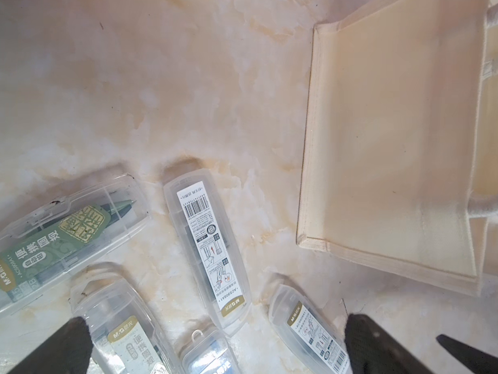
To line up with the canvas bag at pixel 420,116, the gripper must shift right.
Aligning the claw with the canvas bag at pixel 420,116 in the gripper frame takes 16.8 cm right and 3.3 cm up.
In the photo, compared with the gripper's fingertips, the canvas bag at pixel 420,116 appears higher.
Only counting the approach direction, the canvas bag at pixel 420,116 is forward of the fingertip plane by 15.6 cm.
